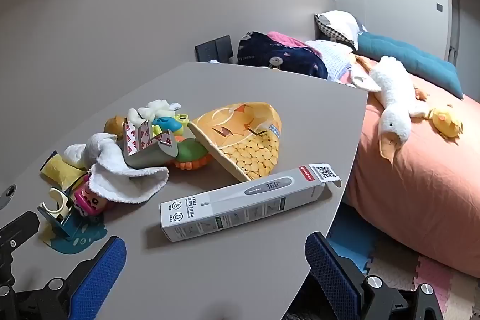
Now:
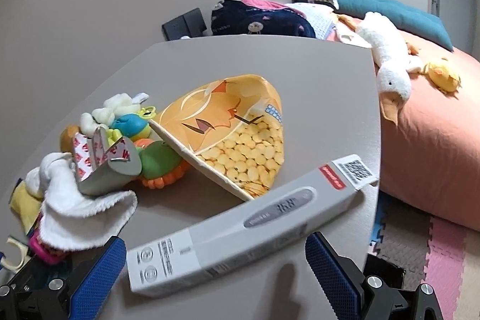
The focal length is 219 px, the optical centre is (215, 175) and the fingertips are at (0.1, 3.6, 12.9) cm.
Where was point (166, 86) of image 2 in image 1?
[194, 100]
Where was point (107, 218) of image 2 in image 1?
[142, 187]
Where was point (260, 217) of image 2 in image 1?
[255, 189]
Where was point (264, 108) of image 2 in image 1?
[268, 126]
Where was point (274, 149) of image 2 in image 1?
[271, 154]
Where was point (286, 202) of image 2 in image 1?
[273, 183]
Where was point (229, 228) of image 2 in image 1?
[235, 194]
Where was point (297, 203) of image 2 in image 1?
[280, 185]
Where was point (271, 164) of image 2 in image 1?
[267, 163]
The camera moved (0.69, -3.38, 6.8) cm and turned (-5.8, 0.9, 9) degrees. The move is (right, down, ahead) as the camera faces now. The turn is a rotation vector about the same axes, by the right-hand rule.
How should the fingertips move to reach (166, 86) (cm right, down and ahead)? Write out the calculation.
Match in image 1: (194, 100)
Lens distortion: too large to triangulate
Depth ≈ 29.3 cm
Right of the camera ≈ -7.0 cm
Down from the camera ≈ -12.9 cm
Offset = (right, down, depth) − fingertips = (-7.0, -12.9, 29.3) − (0.1, 3.6, 12.9) = (-7.1, -16.5, 16.4) cm
Between the fingers? no
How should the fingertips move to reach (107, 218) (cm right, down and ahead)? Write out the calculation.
Match in image 1: (142, 187)
Lens distortion: too large to triangulate
Depth ≈ 15.8 cm
Right of the camera ≈ -8.7 cm
Down from the camera ≈ 3.5 cm
Offset = (right, down, depth) − fingertips = (-8.7, 3.5, 15.8) − (0.1, 3.6, 12.9) = (-8.8, -0.1, 2.9) cm
Between the fingers? no
